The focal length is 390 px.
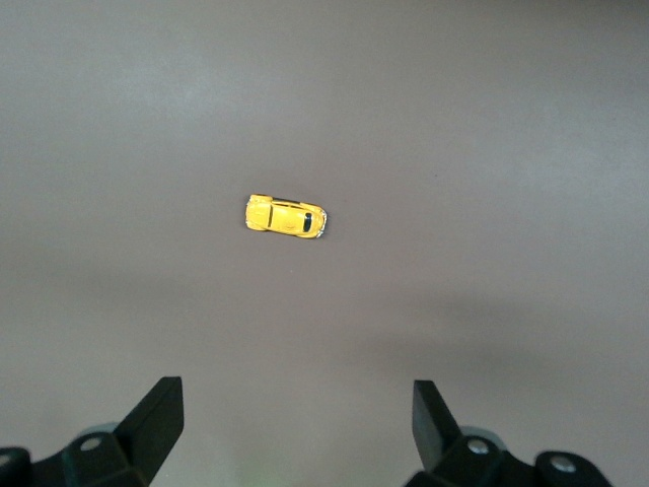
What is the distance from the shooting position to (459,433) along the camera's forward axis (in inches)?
4.61

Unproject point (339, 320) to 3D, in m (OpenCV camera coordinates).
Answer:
(0.018, 0.110, 0.575)

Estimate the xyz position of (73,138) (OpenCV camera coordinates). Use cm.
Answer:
(-35.2, -14.8, 54.0)

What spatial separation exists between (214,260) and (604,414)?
0.63 meters

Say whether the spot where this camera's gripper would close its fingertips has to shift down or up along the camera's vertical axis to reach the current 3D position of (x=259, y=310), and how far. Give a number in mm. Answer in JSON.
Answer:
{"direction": "down", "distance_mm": 37}

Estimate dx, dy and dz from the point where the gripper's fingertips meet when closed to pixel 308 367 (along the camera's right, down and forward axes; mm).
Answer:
(-17, 125, 426)

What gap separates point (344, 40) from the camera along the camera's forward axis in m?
0.51

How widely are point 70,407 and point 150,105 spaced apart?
0.48 meters

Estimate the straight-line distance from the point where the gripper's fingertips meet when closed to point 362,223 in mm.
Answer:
401

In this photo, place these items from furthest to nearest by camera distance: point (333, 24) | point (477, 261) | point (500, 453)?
1. point (477, 261)
2. point (333, 24)
3. point (500, 453)

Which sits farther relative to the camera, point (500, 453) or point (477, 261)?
point (477, 261)

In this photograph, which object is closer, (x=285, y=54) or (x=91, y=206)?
(x=285, y=54)

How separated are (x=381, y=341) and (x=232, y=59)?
17.45 inches

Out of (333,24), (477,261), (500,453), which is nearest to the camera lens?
(500,453)

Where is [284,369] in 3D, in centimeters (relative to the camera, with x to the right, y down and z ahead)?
(-6.4, 18.8, 59.2)

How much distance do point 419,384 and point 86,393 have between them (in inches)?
25.20

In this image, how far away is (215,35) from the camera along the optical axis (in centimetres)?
51.1

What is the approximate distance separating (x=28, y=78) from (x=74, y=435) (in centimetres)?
54.0

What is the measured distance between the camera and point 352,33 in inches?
19.92

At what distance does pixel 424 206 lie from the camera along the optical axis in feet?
1.78

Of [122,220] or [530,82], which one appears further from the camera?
[122,220]

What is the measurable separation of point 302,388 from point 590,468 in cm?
53.7

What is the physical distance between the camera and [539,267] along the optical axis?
1.813ft

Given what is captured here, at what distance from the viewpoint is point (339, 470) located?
2.032 ft

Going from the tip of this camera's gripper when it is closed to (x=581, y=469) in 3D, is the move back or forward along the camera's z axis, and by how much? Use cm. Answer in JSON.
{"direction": "back", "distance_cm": 7.1}

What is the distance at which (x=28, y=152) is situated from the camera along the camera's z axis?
545mm

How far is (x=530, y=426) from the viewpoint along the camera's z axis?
595mm
